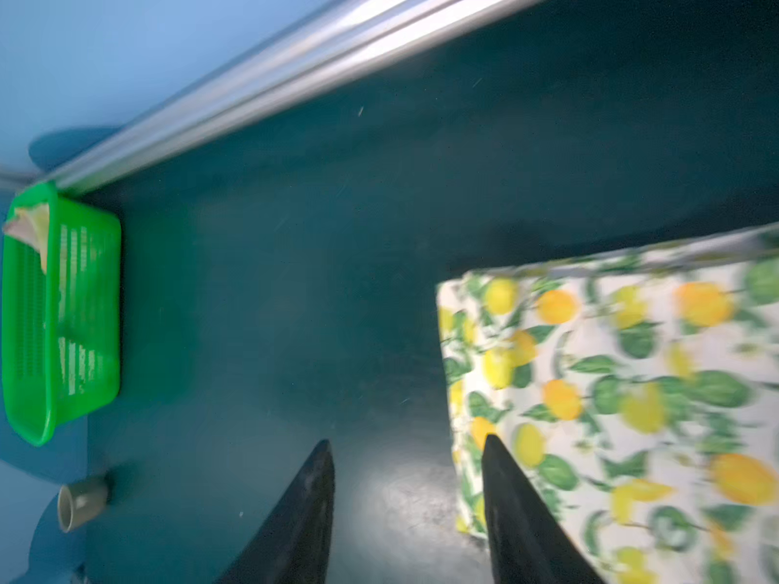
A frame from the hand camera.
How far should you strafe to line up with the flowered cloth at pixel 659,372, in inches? right by 5.4
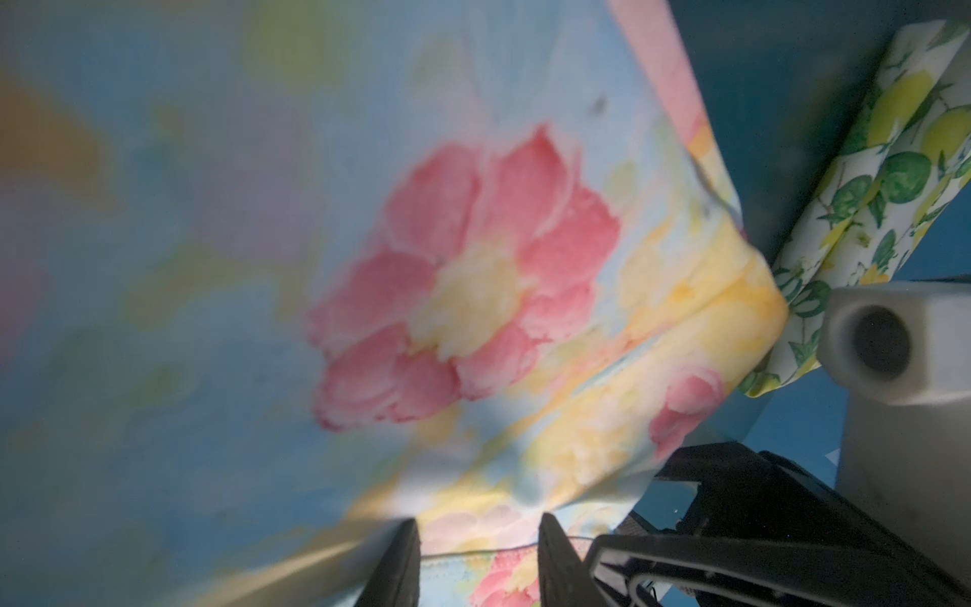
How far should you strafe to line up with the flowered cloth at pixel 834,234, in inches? right by 7.1
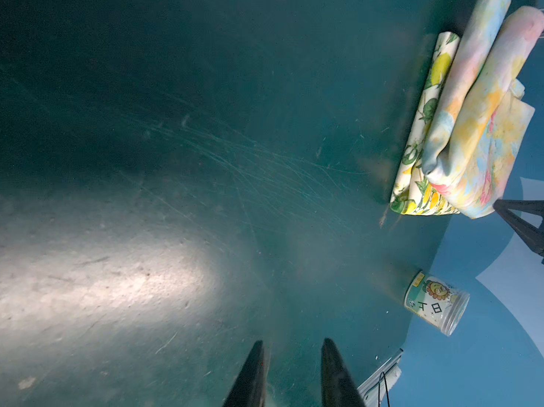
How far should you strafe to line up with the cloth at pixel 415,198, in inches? right by 5.3
